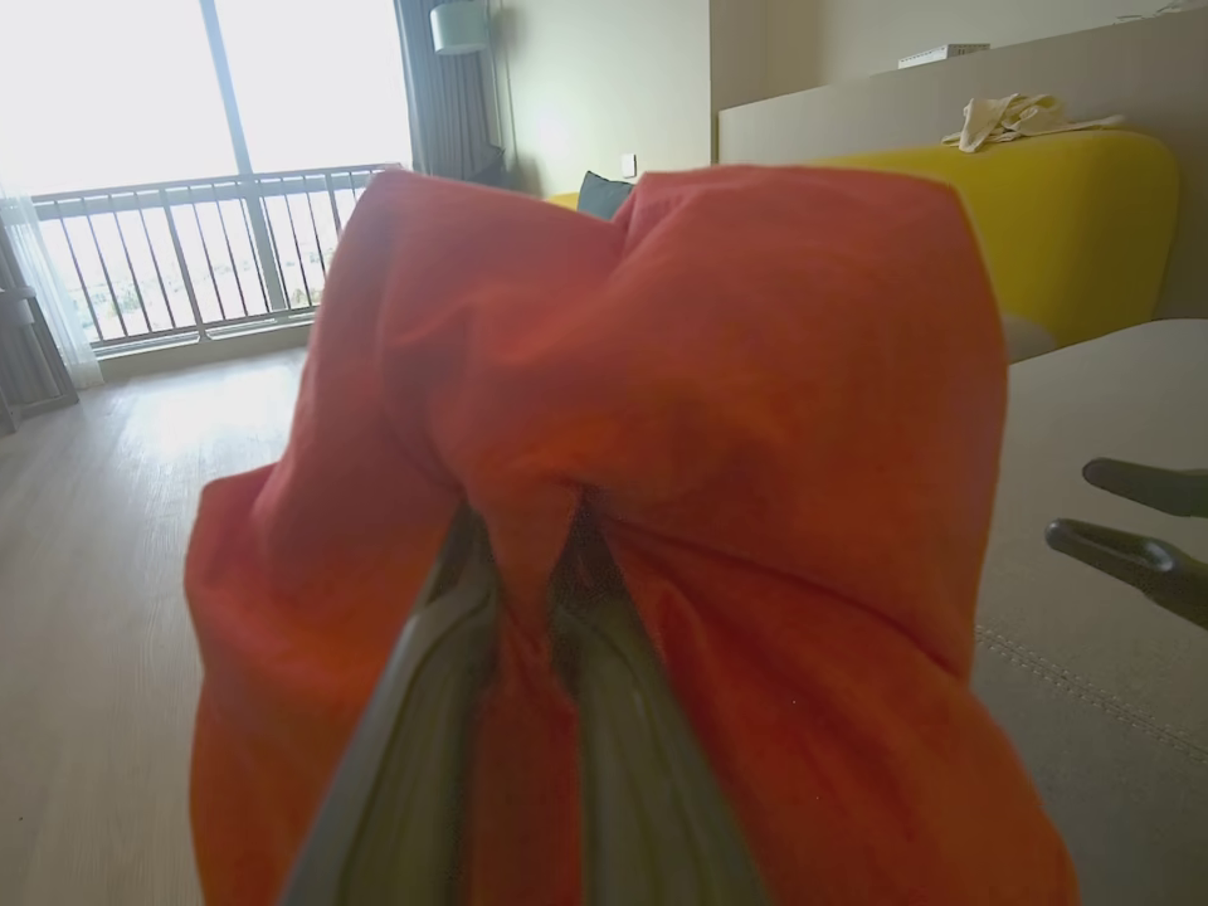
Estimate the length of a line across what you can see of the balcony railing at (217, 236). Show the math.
True size ≈ 71.8 cm
Opposite edges: (212, 178), (227, 327)
Size in the image = √((227 − 212)² + (327 − 178)²) = 150 px
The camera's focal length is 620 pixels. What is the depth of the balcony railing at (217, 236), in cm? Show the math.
Depth = focal length × true size ÷ size in the image = 620 × 71.8 ÷ 150 = 296.8 cm
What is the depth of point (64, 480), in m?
1.755
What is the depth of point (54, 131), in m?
2.618
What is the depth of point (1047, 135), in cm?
110.5
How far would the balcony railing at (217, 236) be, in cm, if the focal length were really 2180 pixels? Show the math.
Depth = focal length × true size ÷ size in the image = 2180 × 71.8 ÷ 150 = 1043.5 cm
